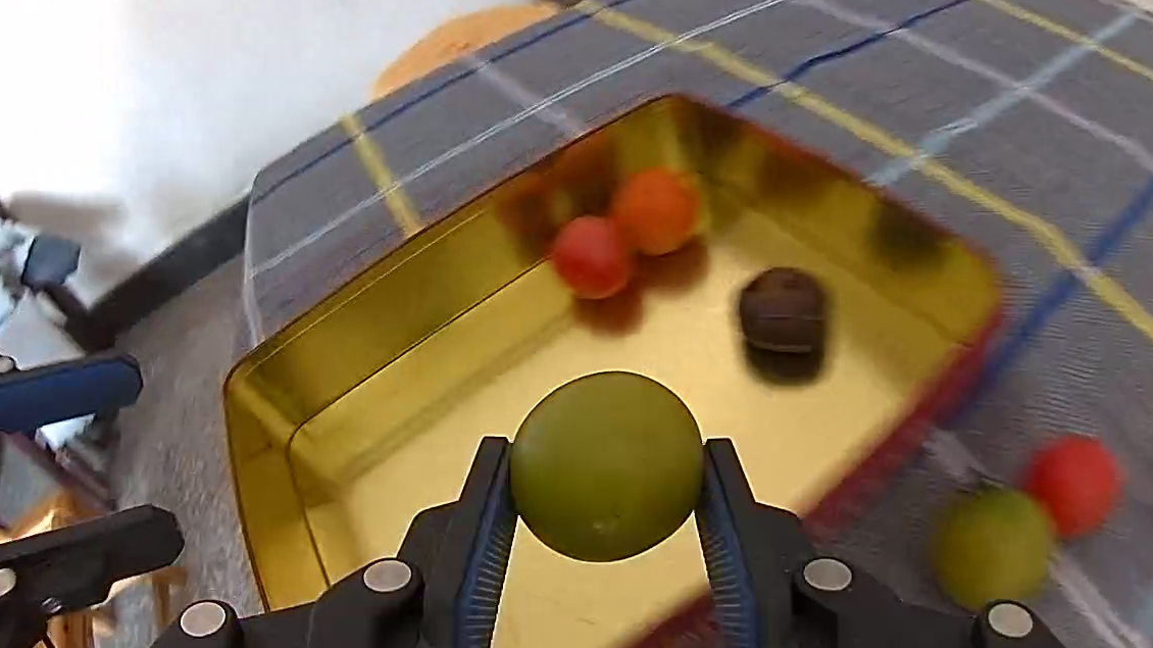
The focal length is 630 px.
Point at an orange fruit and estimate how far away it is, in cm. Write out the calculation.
Position in the image: (657, 204)
Edge pixels: (622, 234), (693, 185)
Span in pixels = sqrt((693 - 622)^2 + (234 - 185)^2) = 86 px
Actual span ≈ 3.6 cm
Depth = focal length * actual span / span in pixels = 630 * 3.6 / 86 = 26.4 cm
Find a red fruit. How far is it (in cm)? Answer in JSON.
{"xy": [1070, 476], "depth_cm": 13.7}
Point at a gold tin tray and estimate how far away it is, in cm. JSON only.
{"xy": [356, 415], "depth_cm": 25.2}
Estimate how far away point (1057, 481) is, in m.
0.139
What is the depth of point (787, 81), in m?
0.345
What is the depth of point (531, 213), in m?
0.269
